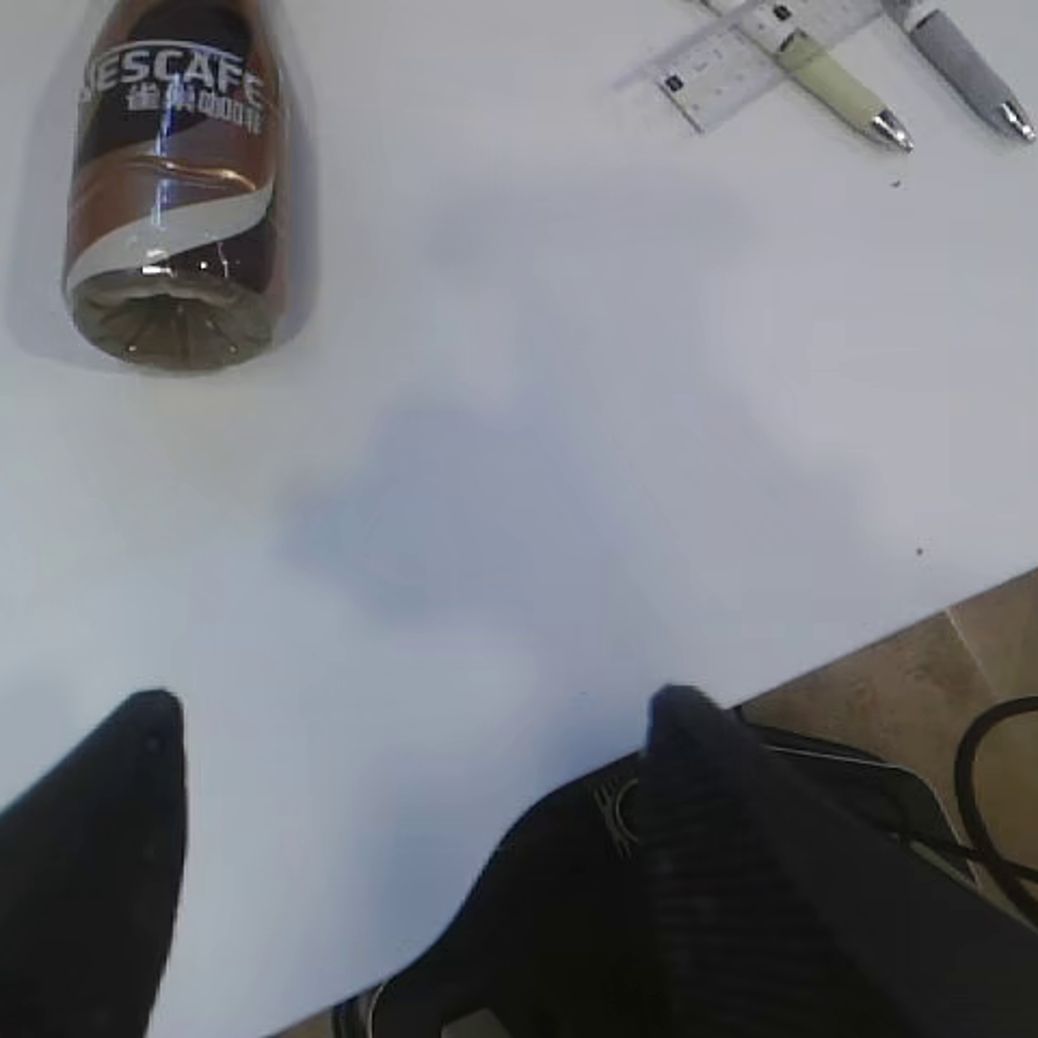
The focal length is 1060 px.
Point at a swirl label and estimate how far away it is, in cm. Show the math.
Location: (174, 184)
Edges: (75, 145), (279, 147)
Size in the image = √((279 - 75)² + (147 - 145)²) = 204 px
True size ≈ 5.3 cm
Depth = focal length · true size / size in the image = 1060 · 5.3 / 204 = 27.5 cm
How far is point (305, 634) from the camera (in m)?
0.30
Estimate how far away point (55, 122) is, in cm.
33.3
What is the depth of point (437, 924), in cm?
28.7
